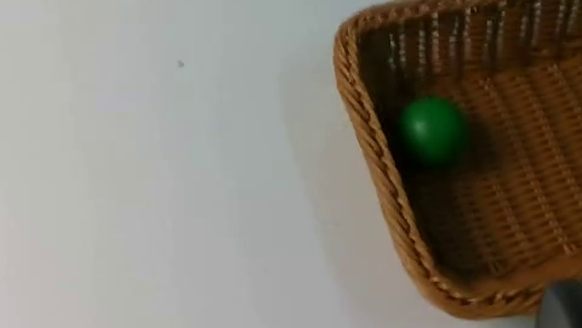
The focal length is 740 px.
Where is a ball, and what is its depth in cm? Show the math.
Location: (432, 129)
Endpoints: (424, 97), (443, 164)
Size in pixels = √((443 − 424)² + (164 − 97)²) = 70 px
Actual size ≈ 4.3 cm
Depth = focal length × actual size / size in pixels = 740 × 4.3 / 70 = 45.5 cm
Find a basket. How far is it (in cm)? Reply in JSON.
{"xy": [365, 122], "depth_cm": 42.8}
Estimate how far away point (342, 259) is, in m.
0.45
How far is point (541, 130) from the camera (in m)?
0.49
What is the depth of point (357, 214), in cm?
46.5
